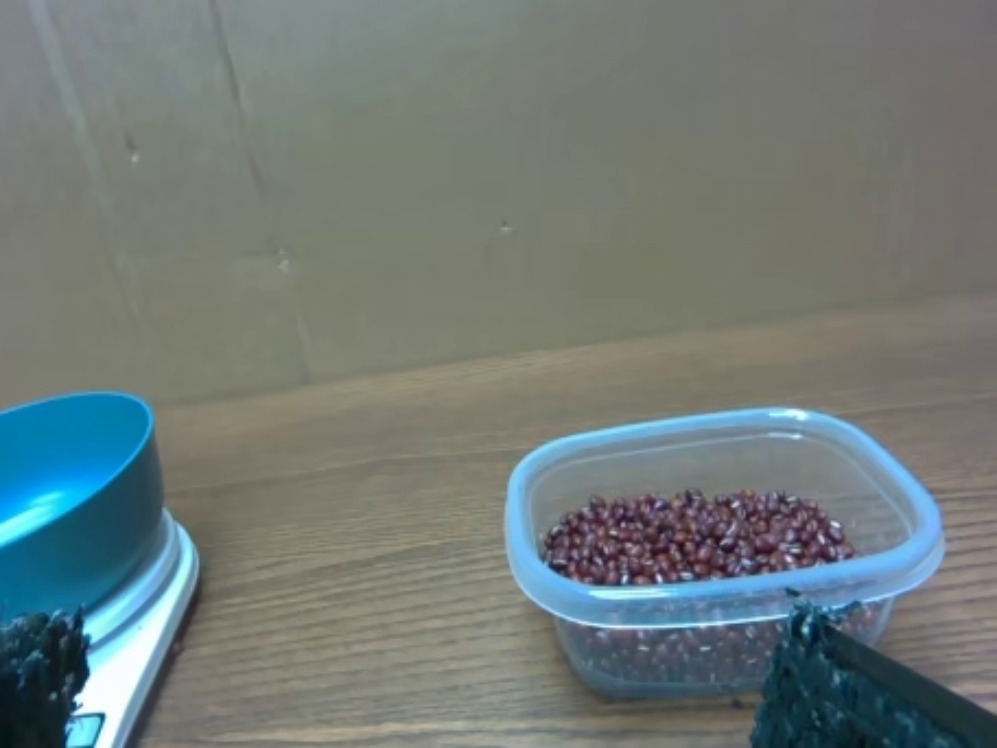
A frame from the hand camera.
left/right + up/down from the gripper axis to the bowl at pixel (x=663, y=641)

Right: 8 centimetres, then down: 12 centimetres.

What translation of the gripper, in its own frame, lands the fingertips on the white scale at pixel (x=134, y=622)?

Left: 15 centimetres, then down: 18 centimetres, then forward: 20 centimetres.

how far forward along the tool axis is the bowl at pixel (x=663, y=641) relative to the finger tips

~12 centimetres.

